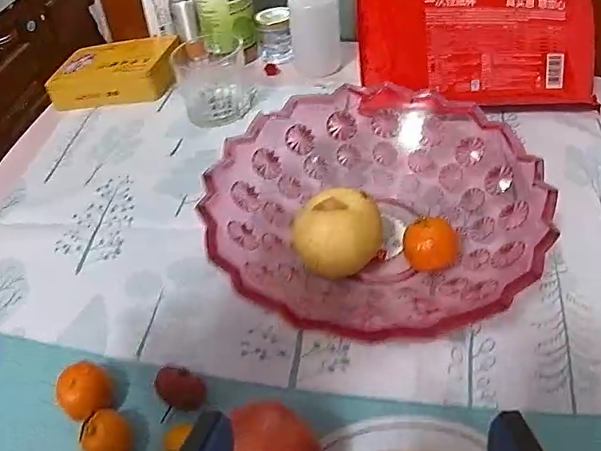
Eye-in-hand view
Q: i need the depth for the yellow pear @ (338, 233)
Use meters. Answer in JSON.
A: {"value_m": 0.352}
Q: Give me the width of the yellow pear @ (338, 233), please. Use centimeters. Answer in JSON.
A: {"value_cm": 7.1}
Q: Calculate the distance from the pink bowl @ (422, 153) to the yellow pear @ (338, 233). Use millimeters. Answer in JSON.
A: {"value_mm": 150}
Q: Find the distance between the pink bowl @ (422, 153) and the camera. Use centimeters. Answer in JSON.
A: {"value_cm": 44.7}
